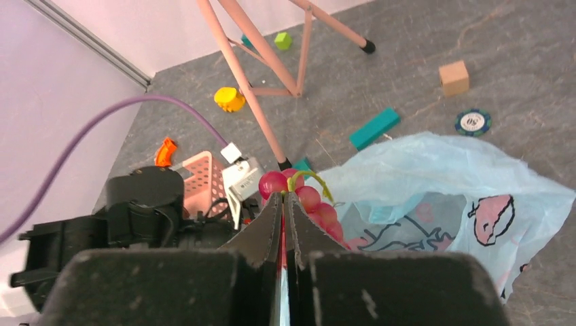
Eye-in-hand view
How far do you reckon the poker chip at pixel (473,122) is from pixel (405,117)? ~85 millimetres
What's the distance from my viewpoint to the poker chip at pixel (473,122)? ~371 millimetres
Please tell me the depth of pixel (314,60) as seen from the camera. ~576 millimetres
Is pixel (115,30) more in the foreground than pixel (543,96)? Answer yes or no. No
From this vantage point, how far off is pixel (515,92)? ~363 millimetres
